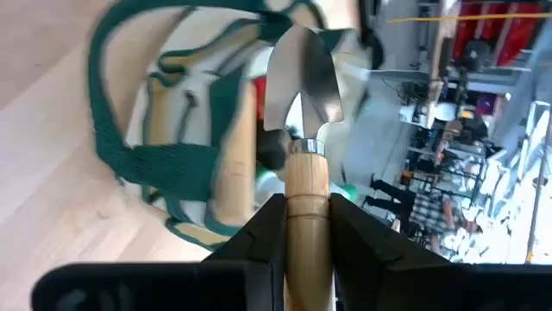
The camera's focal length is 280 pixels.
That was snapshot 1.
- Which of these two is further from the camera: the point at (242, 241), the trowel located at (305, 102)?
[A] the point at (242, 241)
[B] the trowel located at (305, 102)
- [B]
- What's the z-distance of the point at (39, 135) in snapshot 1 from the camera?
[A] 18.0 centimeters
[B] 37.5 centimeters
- [A]
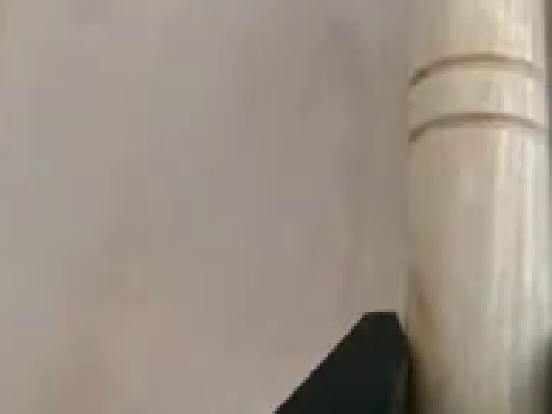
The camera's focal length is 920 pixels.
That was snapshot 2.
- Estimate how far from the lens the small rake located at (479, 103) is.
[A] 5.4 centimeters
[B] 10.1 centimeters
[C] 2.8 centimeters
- [B]
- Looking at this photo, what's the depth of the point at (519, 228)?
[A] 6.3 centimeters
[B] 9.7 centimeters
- [B]
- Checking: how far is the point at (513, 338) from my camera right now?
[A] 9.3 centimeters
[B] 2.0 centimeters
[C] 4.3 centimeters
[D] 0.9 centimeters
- [A]
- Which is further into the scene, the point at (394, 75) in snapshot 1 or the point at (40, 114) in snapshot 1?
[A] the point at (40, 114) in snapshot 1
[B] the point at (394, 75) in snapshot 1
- [B]
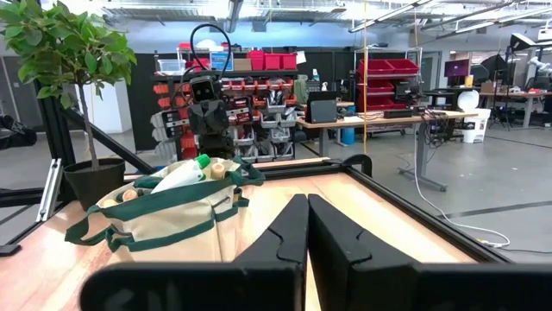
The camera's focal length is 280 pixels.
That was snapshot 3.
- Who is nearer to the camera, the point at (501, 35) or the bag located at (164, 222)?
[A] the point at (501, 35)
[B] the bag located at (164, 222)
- [B]
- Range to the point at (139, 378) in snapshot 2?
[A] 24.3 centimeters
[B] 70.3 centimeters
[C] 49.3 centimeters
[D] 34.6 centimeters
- [A]
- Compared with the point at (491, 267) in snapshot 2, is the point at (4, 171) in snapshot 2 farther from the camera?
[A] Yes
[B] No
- [A]
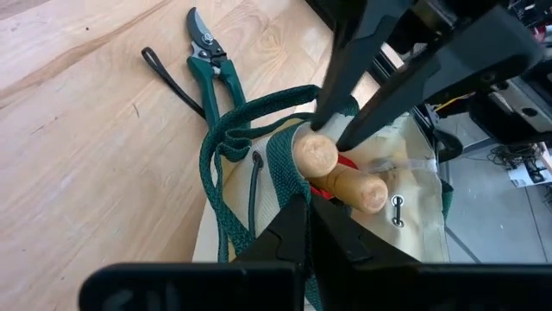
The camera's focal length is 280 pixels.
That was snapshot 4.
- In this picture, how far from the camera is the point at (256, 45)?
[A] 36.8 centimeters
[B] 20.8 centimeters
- [A]
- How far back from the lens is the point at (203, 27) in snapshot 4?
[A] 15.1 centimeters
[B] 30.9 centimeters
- [B]
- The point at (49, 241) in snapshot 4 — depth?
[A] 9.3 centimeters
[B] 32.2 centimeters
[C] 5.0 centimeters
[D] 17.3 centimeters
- [D]
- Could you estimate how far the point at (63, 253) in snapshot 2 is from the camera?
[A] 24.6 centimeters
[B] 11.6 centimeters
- [A]
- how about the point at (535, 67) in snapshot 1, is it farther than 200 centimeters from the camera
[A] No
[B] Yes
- [B]
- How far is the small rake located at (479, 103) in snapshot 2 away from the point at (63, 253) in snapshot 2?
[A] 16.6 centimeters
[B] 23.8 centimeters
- [A]
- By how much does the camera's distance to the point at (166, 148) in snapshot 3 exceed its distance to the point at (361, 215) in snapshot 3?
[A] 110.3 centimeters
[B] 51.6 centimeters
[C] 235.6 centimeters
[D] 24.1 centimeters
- [C]
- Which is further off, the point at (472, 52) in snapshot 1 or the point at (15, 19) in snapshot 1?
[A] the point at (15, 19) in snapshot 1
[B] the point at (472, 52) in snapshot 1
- [B]
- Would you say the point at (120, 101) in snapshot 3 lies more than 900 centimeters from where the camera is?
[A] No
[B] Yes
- [A]
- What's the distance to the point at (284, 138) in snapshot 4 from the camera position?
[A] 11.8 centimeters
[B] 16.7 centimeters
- [A]
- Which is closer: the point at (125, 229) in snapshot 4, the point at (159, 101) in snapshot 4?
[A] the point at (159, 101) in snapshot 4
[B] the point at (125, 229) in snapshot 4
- [B]
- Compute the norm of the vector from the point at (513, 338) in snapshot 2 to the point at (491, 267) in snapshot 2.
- 0.8 centimeters
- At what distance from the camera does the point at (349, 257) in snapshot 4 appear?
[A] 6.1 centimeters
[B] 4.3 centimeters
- [A]
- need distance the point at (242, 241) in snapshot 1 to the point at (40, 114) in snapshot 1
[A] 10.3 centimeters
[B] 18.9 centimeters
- [B]
